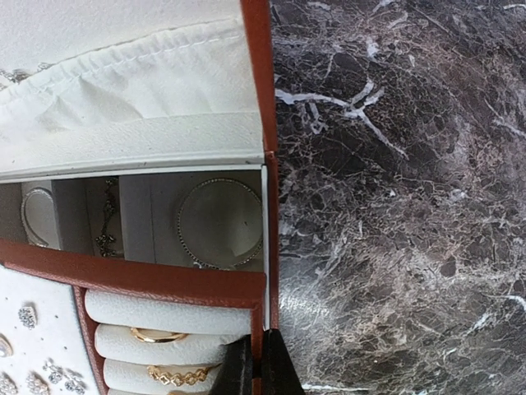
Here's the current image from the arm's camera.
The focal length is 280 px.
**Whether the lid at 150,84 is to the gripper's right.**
No

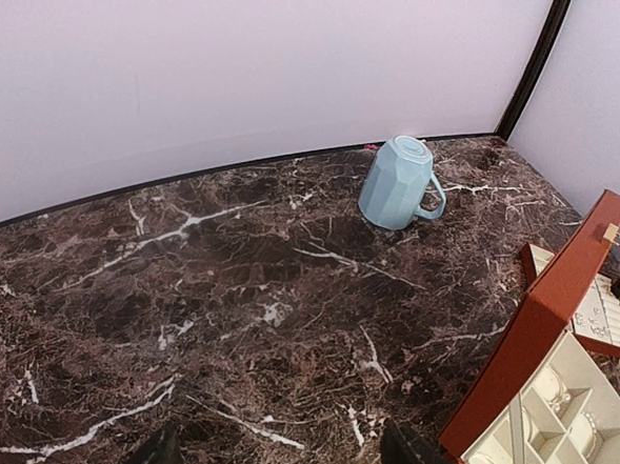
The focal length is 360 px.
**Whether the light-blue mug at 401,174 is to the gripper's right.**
Yes

